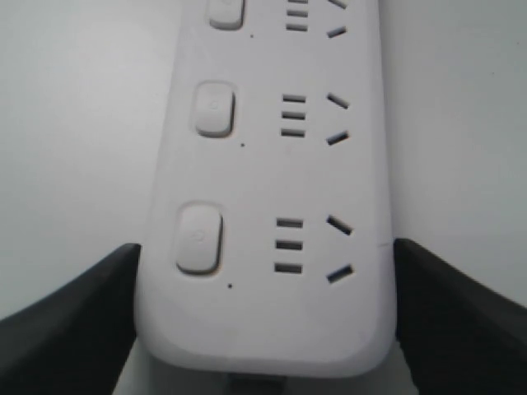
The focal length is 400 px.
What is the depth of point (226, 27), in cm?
13.9
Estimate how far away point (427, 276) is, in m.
0.10
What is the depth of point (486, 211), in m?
0.15
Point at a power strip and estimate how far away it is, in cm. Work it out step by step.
Location: (266, 269)
Endpoints: (155, 188), (388, 188)
Size in pixels = 388 - 155 = 233 px
Physical size ≈ 6.9 cm
Distance from the camera = focal length * physical size / size in pixels = 400 * 6.9 / 233 = 11.8 cm
